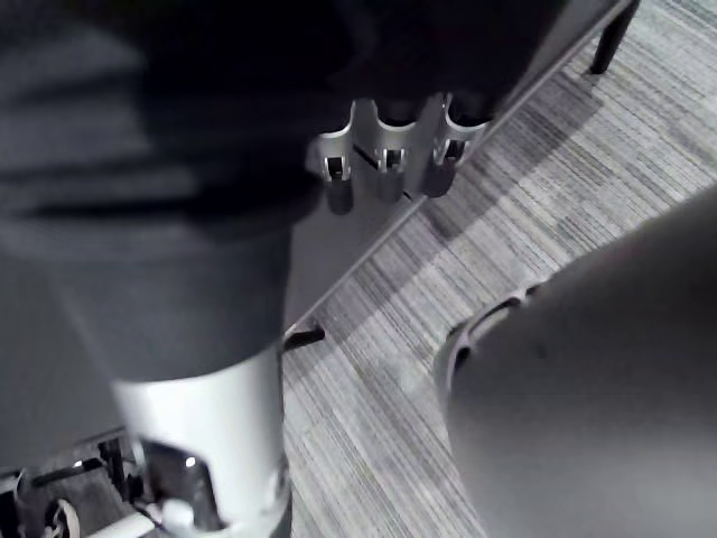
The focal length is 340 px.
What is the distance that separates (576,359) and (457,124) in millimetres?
88

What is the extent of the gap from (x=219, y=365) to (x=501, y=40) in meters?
0.10

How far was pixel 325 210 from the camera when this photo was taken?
0.777 ft

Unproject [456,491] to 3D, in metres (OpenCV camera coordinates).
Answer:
(0.188, 0.367, 0.593)

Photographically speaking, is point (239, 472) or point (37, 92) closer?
point (37, 92)

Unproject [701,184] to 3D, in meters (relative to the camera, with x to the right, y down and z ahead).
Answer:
(0.513, -0.143, 0.481)

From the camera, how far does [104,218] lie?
2.41 inches

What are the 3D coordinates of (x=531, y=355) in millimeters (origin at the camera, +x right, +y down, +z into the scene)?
(70, 28, 129)

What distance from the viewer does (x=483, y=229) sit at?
23.22 inches

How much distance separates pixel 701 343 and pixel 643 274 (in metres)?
0.03

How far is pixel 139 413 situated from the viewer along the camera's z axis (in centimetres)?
8.1

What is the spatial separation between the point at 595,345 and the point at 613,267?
31 mm

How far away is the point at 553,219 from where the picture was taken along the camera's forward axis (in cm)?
55.0

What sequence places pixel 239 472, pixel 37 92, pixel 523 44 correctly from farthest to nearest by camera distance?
pixel 239 472 → pixel 523 44 → pixel 37 92

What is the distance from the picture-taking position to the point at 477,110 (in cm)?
9.9

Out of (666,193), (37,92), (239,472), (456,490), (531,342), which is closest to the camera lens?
(37,92)

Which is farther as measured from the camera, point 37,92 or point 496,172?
point 496,172

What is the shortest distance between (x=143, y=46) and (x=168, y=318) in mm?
52

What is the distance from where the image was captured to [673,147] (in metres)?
0.49

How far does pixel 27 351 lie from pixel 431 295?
1.772 ft

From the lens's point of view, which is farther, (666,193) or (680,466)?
(666,193)

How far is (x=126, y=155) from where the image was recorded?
5.7cm

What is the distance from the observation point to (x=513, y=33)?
0.215 feet
